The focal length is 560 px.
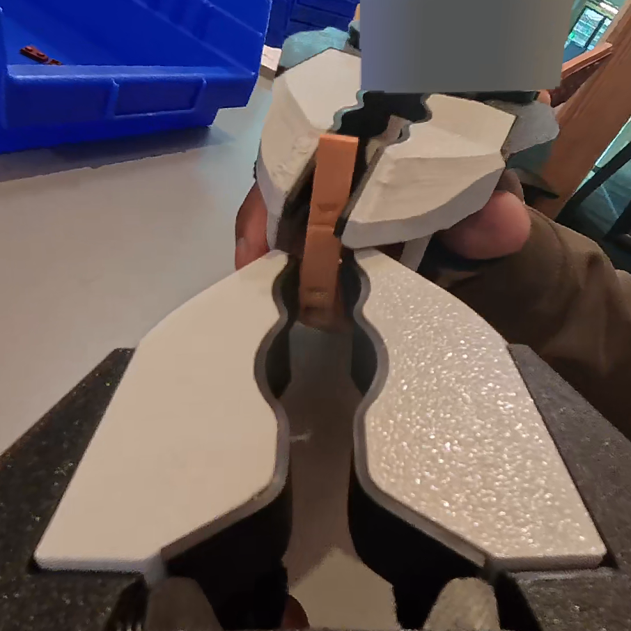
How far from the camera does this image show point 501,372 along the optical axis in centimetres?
8.9

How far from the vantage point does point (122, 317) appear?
24.0 centimetres

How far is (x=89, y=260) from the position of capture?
0.259 meters

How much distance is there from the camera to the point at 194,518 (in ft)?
0.227

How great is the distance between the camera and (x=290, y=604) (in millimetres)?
176

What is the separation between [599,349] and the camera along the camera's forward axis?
31.9cm

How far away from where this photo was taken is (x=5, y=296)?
22.3 cm

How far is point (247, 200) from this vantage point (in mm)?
188

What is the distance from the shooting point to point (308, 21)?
3.056 ft

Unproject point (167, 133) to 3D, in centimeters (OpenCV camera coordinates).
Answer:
(-10.5, -13.0, 39.4)

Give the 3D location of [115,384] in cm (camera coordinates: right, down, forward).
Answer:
(-3.1, 1.0, 8.9)
